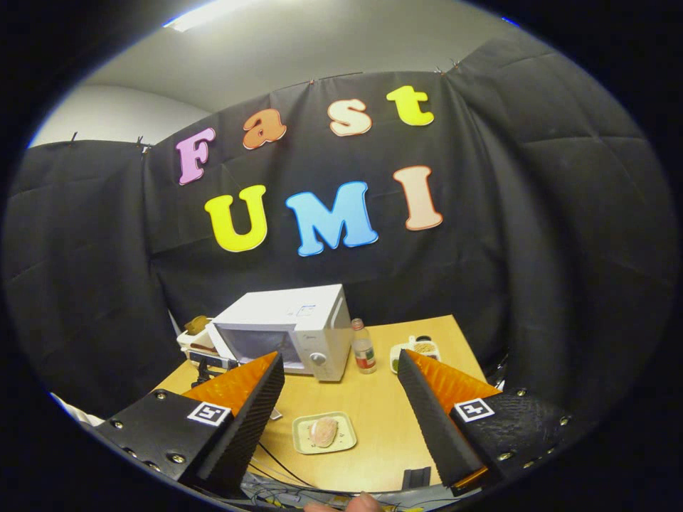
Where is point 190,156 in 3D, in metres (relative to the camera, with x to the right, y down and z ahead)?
(-0.759, -0.576, 0.857)

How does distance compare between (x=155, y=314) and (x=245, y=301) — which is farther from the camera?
(x=155, y=314)

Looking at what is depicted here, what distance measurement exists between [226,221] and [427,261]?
865 mm

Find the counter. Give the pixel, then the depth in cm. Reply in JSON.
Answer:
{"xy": [380, 427], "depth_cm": 38.2}

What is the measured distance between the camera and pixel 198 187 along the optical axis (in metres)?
0.892

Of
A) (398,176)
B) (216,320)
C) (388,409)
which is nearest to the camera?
(388,409)

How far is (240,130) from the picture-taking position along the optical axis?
0.823 m

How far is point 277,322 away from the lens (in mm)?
560

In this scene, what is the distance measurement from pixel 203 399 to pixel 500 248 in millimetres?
995

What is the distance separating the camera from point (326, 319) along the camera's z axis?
0.545 meters

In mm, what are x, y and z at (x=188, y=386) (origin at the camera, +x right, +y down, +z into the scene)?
(-584, 563, 581)

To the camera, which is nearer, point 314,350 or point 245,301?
point 314,350

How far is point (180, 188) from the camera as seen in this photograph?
89.8cm

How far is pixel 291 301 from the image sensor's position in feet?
2.212

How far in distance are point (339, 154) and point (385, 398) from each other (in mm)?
941

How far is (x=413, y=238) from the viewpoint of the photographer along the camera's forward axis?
83.4 cm

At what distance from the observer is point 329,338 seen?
21.57 inches

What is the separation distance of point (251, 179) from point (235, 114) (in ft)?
1.431
